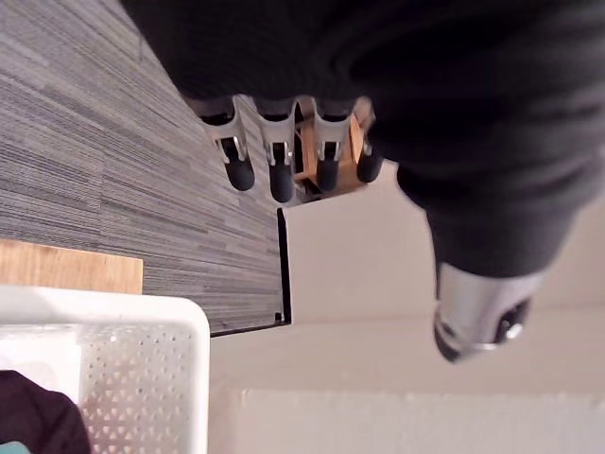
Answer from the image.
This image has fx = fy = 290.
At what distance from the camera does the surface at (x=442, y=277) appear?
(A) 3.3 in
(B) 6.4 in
A
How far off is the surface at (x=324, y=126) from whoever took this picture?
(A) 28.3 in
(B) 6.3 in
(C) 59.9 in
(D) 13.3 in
B
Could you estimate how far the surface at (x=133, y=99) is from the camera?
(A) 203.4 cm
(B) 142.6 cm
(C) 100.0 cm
C
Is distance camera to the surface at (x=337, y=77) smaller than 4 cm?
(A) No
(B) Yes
A
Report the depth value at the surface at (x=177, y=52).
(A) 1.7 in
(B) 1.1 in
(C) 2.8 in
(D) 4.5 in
C
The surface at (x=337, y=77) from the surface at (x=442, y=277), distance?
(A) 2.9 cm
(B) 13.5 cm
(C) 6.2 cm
C
